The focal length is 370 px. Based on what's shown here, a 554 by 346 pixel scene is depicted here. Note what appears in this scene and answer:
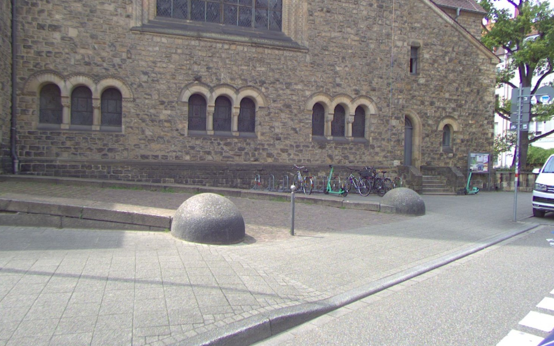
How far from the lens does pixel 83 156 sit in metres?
12.9

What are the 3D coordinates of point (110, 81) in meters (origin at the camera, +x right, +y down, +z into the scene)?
(-6.09, -3.21, 13.15)

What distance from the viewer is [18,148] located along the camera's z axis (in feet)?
39.9

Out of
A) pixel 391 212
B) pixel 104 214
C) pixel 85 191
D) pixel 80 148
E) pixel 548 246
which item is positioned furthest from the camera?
pixel 80 148

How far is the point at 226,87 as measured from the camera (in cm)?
1468

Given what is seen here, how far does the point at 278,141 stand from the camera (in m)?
15.6

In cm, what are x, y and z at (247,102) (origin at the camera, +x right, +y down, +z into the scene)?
(-124, -284, 1545)

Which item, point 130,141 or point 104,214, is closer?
point 104,214

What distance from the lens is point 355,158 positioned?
16.9 meters

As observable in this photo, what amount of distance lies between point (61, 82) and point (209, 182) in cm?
636

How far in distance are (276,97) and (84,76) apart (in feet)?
24.2

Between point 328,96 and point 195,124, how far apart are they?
229 inches

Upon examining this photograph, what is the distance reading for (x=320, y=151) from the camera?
639 inches

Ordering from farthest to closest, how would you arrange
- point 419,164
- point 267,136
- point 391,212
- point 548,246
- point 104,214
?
point 419,164
point 267,136
point 391,212
point 548,246
point 104,214

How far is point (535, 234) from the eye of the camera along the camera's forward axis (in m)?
8.87

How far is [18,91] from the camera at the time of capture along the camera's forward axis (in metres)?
12.1

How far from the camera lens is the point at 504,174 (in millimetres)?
21134

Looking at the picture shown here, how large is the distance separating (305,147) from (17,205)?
11.5 m

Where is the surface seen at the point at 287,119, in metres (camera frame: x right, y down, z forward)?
(0.43, -2.14, 15.67)

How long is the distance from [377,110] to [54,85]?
43.4 feet

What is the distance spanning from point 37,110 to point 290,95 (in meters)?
9.59

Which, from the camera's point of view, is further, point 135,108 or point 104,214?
point 135,108

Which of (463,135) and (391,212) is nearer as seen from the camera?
(391,212)
